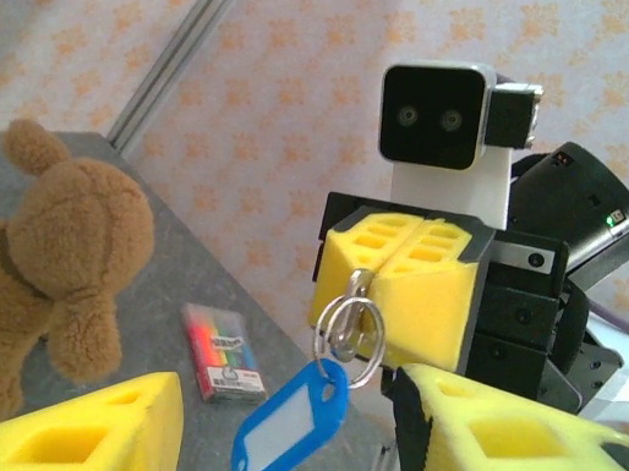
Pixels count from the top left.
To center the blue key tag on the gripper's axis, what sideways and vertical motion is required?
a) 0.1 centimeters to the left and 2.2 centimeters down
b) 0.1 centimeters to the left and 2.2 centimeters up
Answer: a
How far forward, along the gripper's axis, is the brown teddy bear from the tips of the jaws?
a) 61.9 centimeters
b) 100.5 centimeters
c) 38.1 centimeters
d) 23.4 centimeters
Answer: d
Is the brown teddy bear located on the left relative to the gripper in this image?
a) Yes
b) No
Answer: a
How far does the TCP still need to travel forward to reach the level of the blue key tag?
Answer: 1.0 centimeters.
